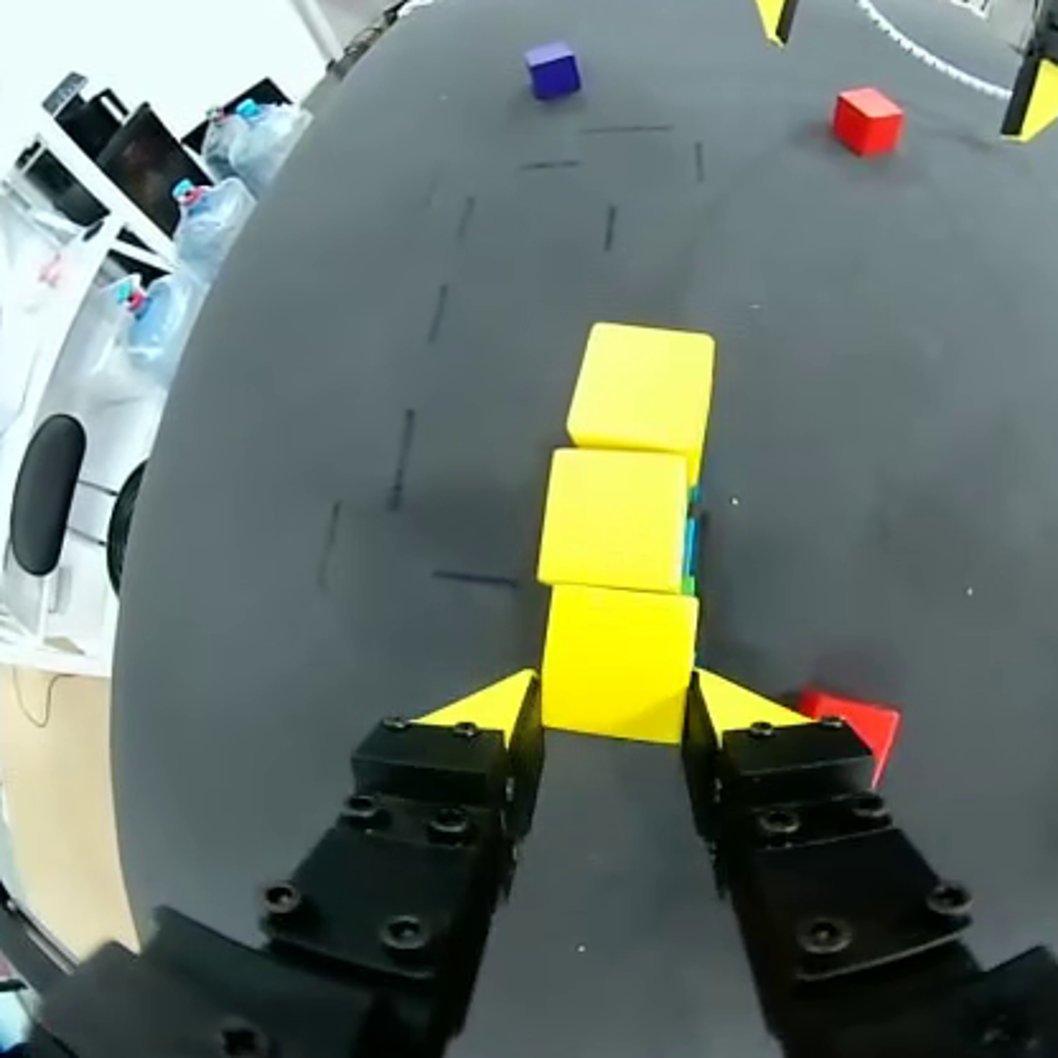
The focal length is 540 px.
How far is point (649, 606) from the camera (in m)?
0.11
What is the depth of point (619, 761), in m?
0.18
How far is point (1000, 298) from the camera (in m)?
0.21
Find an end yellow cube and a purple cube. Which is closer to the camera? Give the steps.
End yellow cube: pixel (619, 662), depth ≈ 10.6 cm
Purple cube: pixel (555, 75), depth ≈ 28.8 cm
Comparison: 10.6 < 28.8
Closer to the camera: end yellow cube
